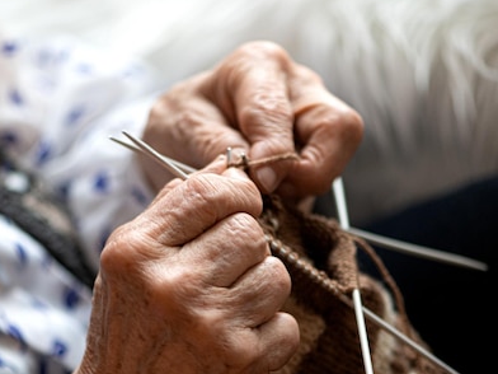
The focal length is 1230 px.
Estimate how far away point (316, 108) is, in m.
0.57
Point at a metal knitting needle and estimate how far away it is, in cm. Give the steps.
Pixel: (357, 232)
Edge pixels: (111, 138), (484, 270)
Apparent size = sqrt((484 - 111)^2 + (270 - 138)^2) = 396 px
Real size ≈ 18.3 cm
Distance from the camera = focal length * real size / apparent size = 1230 * 18.3 / 396 = 56.8 cm
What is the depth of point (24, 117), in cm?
73.7
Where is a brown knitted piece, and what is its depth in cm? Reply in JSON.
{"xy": [339, 333], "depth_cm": 54.3}
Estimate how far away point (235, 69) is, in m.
0.59
